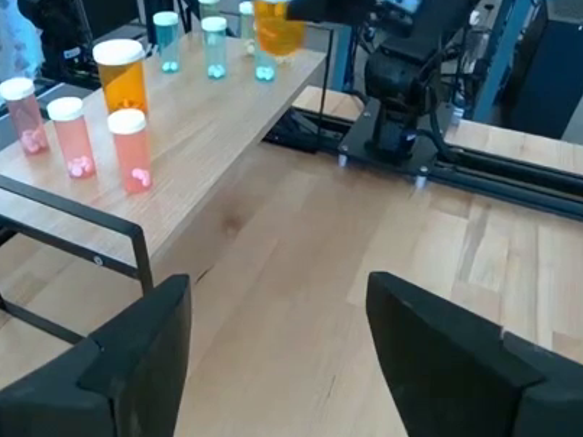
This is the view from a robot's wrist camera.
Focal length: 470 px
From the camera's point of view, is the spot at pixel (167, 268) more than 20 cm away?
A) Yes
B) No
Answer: A) Yes
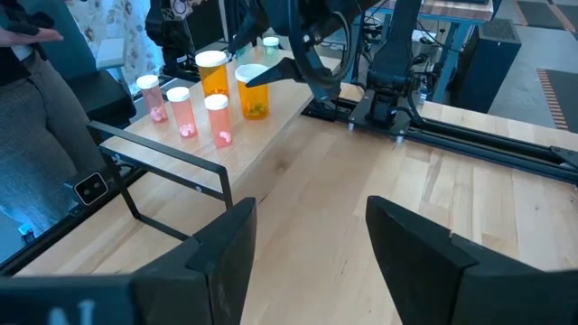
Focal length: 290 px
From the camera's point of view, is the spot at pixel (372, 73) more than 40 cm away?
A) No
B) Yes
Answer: B) Yes
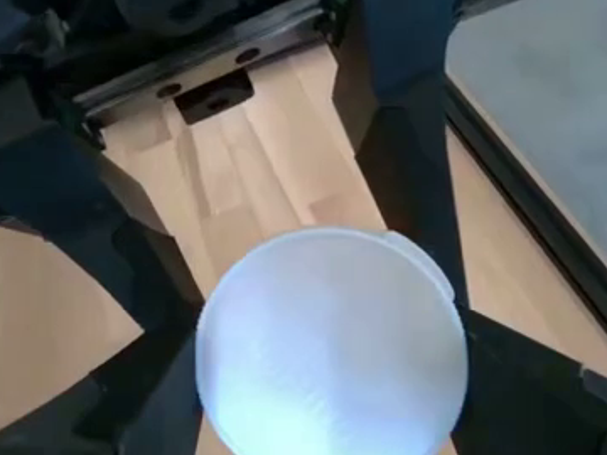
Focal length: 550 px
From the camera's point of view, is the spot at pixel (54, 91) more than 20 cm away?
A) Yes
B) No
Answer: B) No
